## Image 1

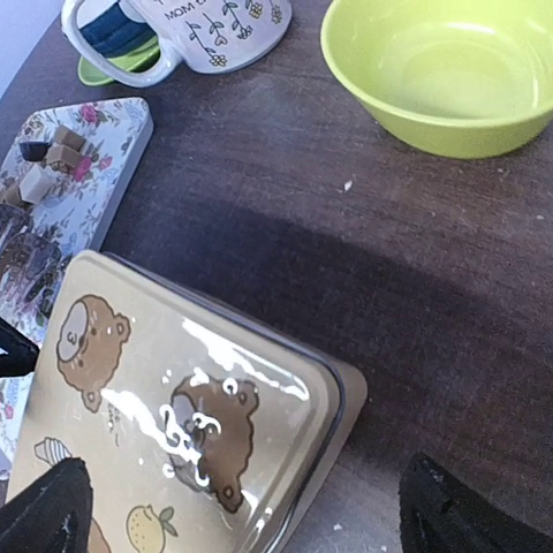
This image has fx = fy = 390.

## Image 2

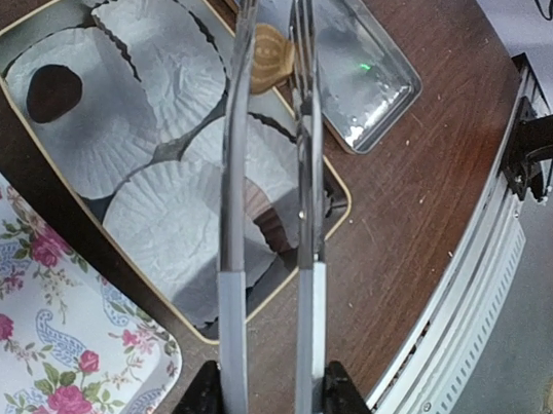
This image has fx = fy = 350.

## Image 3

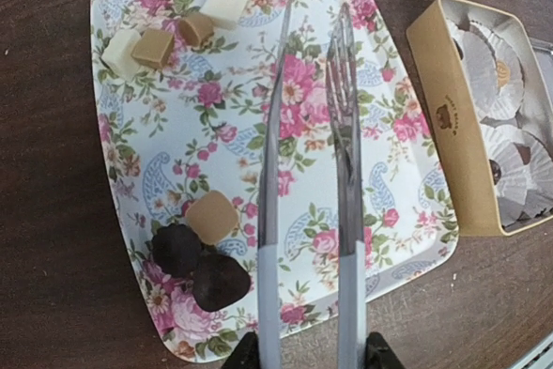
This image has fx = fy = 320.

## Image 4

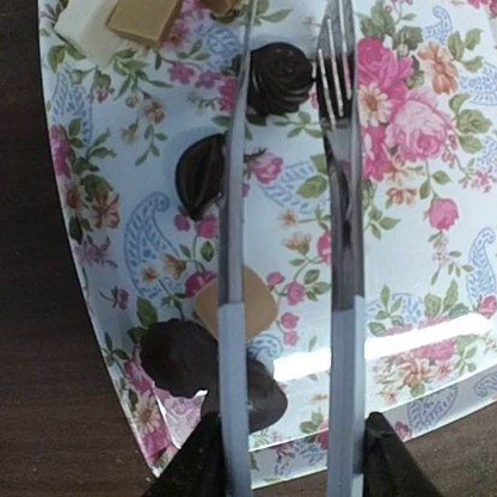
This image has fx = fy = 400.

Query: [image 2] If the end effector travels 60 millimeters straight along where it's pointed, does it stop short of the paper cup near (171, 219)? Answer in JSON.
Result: {"result": true}
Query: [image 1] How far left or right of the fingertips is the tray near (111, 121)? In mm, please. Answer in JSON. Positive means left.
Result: {"left_mm": 104}
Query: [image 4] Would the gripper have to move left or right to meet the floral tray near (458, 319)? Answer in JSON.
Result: {"result": "right"}
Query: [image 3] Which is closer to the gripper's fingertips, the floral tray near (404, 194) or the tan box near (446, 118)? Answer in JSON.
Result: {"result": "floral tray"}
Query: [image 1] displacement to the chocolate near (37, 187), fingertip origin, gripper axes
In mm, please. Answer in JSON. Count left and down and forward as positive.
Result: {"left_mm": 168, "down_mm": -36, "forward_mm": 232}
